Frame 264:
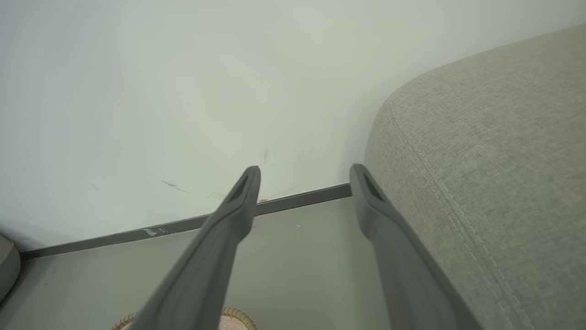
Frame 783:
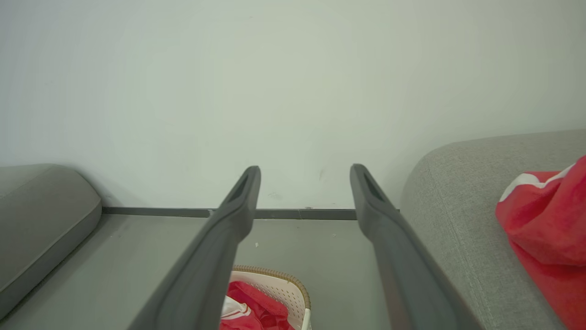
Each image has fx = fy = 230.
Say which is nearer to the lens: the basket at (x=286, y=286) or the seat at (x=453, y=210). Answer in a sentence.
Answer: Checking the basket at (x=286, y=286) against the seat at (x=453, y=210), the one with less depth is the seat.
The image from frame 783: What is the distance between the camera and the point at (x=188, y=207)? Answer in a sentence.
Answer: From the lens, the point at (x=188, y=207) is about 91.9 centimetres away.
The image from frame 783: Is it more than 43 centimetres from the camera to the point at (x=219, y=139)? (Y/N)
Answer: Y.
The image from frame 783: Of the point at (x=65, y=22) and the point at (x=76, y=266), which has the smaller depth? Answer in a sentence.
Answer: Looking at the point at (x=65, y=22) and the point at (x=76, y=266), what sits nearer the lens is the point at (x=65, y=22).
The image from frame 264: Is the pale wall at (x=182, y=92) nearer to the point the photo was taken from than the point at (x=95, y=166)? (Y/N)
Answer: Y.
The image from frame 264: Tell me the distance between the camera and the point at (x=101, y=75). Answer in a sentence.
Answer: The z-distance from the camera to the point at (x=101, y=75) is 38.4 centimetres.
